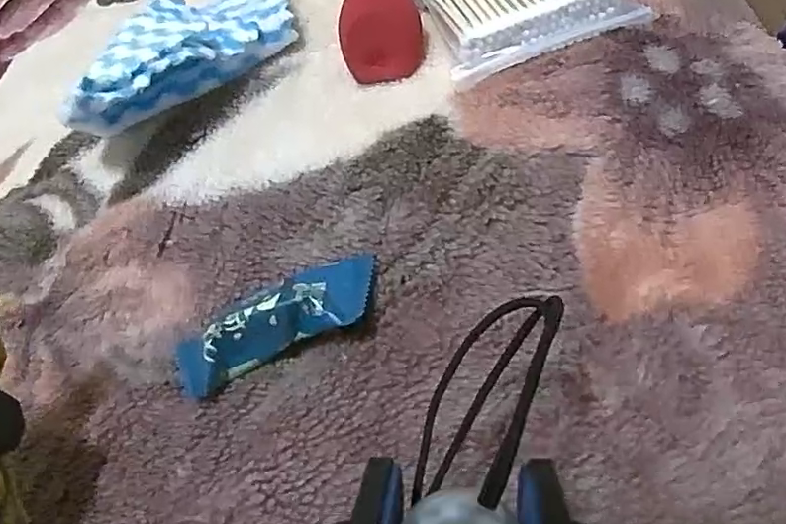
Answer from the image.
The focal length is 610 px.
1. If this image were a map with north pointing up, which of the dark blue tissue pack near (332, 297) or the red teardrop-shaped sponge would lie further north?
a: the red teardrop-shaped sponge
b: the dark blue tissue pack
a: the red teardrop-shaped sponge
2. Trimming the picture strip by strip from its bottom, does the red teardrop-shaped sponge survive longer than the dark blue tissue pack?
a: yes
b: no
a: yes
